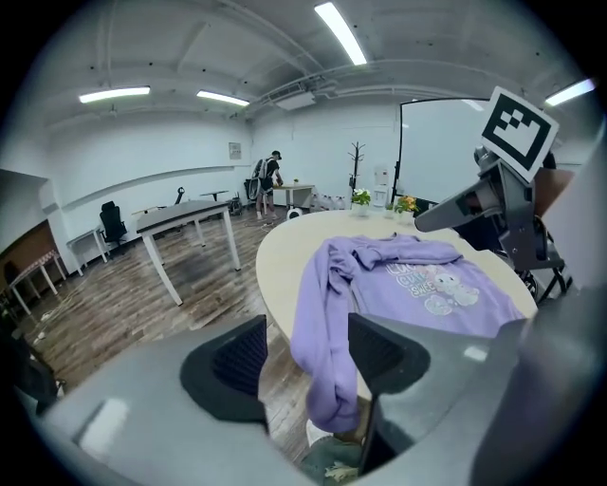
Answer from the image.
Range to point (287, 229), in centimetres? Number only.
55
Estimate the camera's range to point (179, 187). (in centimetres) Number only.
290
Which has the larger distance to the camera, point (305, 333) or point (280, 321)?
point (280, 321)
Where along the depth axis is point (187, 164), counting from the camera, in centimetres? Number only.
286
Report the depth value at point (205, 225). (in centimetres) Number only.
308
